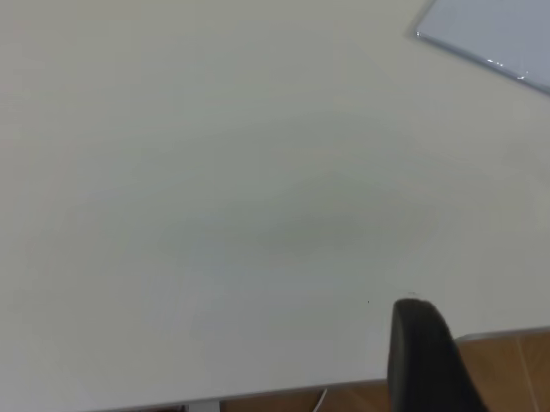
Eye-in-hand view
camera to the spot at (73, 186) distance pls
501 mm

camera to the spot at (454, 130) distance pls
503 mm

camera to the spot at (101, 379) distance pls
437 mm

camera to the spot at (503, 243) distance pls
462 mm

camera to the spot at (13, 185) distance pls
505 mm

